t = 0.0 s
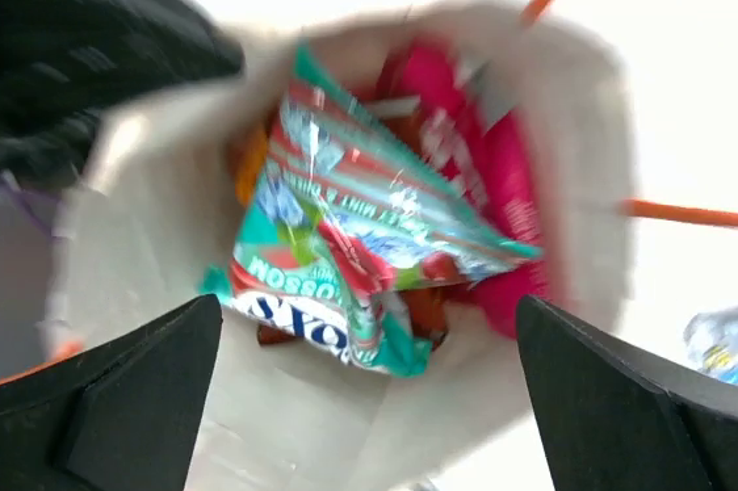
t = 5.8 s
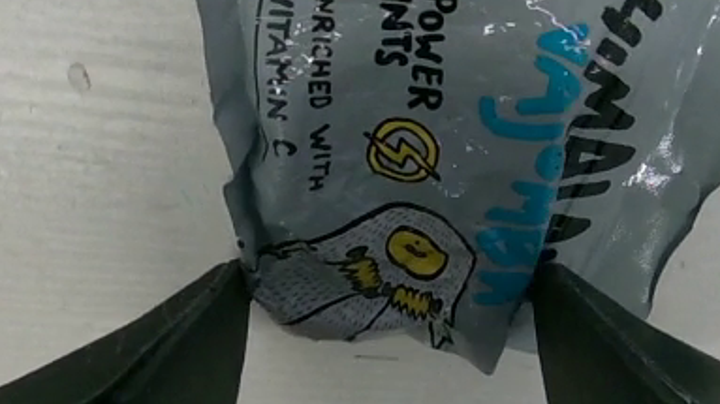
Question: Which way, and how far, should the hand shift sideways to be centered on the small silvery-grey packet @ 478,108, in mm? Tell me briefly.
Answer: Something like 13 millimeters to the right.

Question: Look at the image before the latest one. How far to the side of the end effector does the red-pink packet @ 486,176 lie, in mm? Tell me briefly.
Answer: 56 millimeters to the right to line up with the red-pink packet @ 486,176.

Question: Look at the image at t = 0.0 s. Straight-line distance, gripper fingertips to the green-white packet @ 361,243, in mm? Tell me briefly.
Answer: It's 98 millimeters.

